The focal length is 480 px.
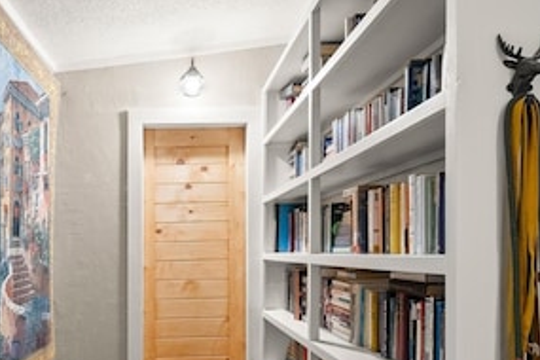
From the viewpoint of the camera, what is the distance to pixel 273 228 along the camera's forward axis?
2997 millimetres

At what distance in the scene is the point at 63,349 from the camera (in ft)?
8.79

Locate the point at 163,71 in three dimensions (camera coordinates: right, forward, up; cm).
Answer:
(-69, 308, 67)

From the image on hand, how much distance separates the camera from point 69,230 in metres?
2.80

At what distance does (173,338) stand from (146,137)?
4.33 feet

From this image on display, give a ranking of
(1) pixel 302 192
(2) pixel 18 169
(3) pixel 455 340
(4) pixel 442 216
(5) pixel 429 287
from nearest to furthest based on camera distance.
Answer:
(3) pixel 455 340
(4) pixel 442 216
(5) pixel 429 287
(2) pixel 18 169
(1) pixel 302 192

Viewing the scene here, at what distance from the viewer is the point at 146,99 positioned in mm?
3031

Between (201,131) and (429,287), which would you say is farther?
(201,131)

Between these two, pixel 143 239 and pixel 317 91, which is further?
pixel 143 239

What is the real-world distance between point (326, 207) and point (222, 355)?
53.0 inches

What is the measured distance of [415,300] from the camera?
1.61m

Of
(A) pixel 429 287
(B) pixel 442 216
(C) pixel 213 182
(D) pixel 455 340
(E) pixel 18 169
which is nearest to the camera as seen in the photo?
(D) pixel 455 340

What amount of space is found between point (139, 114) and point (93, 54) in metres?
0.44

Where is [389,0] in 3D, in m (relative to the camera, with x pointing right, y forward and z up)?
(0.27, 1.38, 0.43)

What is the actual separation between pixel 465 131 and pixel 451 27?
212mm

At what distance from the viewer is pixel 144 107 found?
3.02m

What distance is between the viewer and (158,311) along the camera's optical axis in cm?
298

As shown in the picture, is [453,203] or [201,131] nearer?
[453,203]

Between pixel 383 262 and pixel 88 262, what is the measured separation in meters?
2.03

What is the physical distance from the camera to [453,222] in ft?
3.47

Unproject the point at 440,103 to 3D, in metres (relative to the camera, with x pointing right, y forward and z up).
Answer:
(0.34, 1.14, 0.15)

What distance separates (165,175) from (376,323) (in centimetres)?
179

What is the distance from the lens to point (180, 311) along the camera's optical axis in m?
3.01
